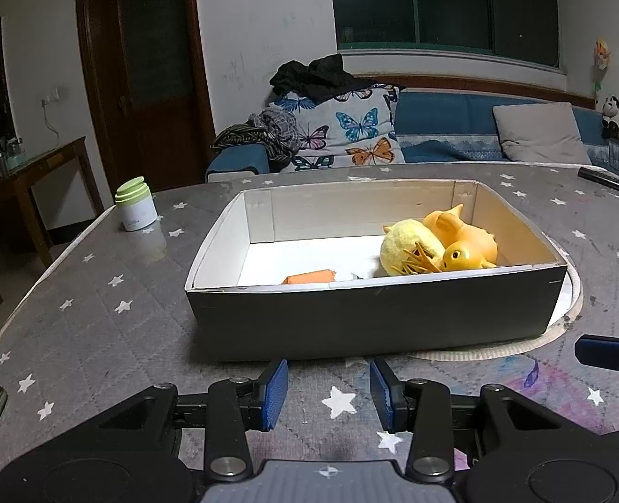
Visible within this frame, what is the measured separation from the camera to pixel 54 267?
0.46 metres

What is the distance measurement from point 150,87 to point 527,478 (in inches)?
100.76

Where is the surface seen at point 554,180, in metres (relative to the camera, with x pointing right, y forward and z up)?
(0.477, 0.552, 0.152)

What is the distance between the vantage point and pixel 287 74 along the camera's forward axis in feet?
5.60

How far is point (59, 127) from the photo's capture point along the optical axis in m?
1.89

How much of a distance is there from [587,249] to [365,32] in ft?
8.28

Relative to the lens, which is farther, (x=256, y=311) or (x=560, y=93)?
(x=560, y=93)

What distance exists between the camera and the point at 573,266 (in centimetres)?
31.3

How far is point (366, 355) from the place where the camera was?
25.0 cm

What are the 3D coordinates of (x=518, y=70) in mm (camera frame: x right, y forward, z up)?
(1619, 2130, 1495)

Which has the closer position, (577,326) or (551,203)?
(577,326)

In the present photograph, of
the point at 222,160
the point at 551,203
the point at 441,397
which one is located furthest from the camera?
the point at 222,160

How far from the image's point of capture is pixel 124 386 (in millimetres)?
245

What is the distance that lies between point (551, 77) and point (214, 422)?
10.717ft

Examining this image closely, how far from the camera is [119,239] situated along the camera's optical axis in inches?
19.95

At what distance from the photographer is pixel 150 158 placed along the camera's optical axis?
2241mm

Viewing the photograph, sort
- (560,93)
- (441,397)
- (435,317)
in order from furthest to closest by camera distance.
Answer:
(560,93) → (435,317) → (441,397)

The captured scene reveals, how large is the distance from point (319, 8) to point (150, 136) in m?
1.39

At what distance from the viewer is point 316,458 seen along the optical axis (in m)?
0.18

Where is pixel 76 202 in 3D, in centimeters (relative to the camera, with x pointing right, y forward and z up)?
(-174.7, 216.3, 40.1)

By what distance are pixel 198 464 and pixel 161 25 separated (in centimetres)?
251.5

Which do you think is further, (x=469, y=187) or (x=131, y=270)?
(x=131, y=270)

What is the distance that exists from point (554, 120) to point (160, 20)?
2.58 meters
